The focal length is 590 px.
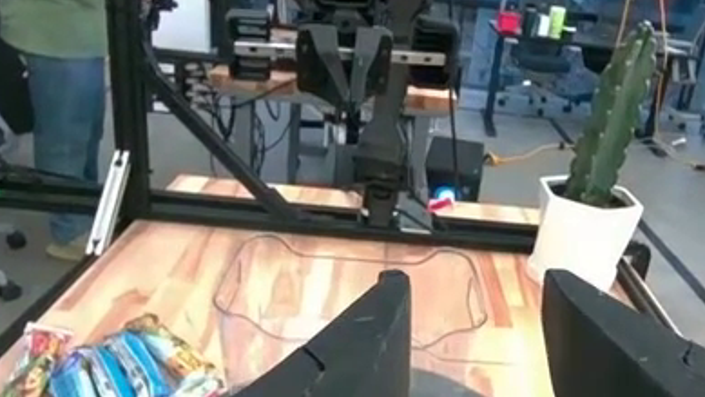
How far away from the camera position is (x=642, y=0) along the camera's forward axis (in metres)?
4.529

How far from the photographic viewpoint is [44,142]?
2.238 metres

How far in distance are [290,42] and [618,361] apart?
0.467m

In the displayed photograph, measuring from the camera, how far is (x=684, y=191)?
3.545 meters

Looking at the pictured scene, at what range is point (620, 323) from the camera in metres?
0.078

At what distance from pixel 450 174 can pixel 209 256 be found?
1559 mm

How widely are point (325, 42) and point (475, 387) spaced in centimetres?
38.7

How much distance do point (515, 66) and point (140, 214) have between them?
3.957 metres

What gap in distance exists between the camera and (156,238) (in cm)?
87.9

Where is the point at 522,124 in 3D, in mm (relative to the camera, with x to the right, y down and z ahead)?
(1362, -594, 4579)

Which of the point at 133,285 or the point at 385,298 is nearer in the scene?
the point at 385,298

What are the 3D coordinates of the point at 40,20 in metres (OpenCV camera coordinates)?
(-0.952, -0.549, 1.960)

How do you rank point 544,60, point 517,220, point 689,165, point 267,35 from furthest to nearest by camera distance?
point 544,60
point 689,165
point 517,220
point 267,35

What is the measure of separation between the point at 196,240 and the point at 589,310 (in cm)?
83.7

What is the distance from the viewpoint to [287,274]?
2.644 feet

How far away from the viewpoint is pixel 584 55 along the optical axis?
14.296ft

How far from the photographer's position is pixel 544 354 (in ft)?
2.199

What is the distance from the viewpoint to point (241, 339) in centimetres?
67.6

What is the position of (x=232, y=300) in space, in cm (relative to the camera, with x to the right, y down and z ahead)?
(-14.3, 12.4, 74.6)

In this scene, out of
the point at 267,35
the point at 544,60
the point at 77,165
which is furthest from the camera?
the point at 544,60

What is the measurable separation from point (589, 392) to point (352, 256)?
2.572ft

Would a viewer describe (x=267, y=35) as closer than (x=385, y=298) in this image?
No

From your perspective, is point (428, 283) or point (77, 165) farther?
point (77, 165)
